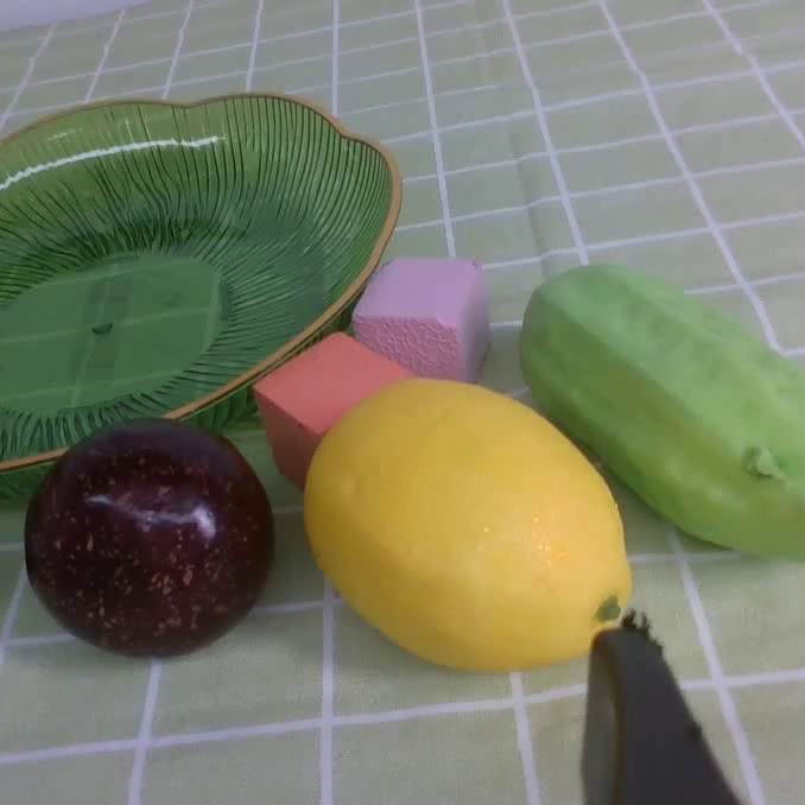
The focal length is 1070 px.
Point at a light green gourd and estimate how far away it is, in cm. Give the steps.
Position in the image: (702, 417)
Edges: (641, 498), (752, 336)
Apparent size = √((752 - 641)² + (498 - 336)²) = 196 px
Physical size ≈ 5.3 cm
Distance from the camera = focal length × physical size / apparent size = 1070 × 5.3 / 196 = 28.9 cm
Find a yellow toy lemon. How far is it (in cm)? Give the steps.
Position in the image: (460, 502)
Edges: (380, 630), (556, 429)
Apparent size = √((556 - 380)² + (630 - 429)²) = 267 px
Physical size ≈ 6.8 cm
Distance from the camera = focal length × physical size / apparent size = 1070 × 6.8 / 267 = 27.3 cm
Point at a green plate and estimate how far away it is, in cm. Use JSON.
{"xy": [63, 289], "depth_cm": 47.2}
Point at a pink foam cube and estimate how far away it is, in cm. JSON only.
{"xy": [423, 306], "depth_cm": 35.1}
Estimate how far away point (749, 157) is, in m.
0.45
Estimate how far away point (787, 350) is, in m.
0.36
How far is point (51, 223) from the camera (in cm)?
49.1
